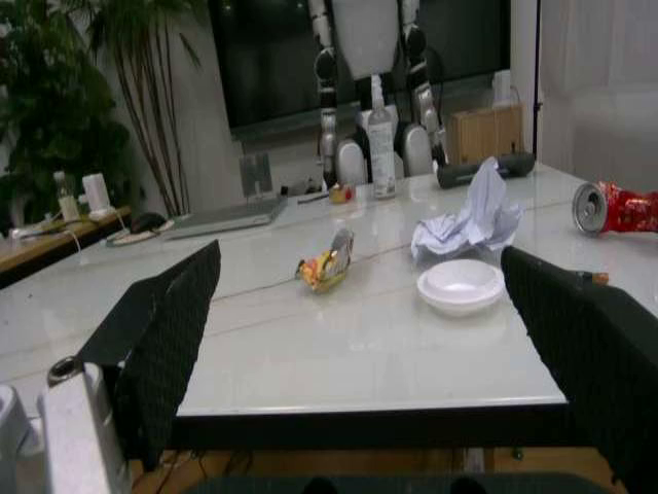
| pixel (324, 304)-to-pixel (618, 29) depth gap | 79 centimetres. |
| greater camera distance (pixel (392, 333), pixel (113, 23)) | Pixel (113, 23). |
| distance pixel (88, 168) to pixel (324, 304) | 275 centimetres. |
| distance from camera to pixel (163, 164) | 272 centimetres. |
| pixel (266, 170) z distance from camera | 227 centimetres. |
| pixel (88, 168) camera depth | 247 centimetres. |
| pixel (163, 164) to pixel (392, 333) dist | 281 centimetres. |
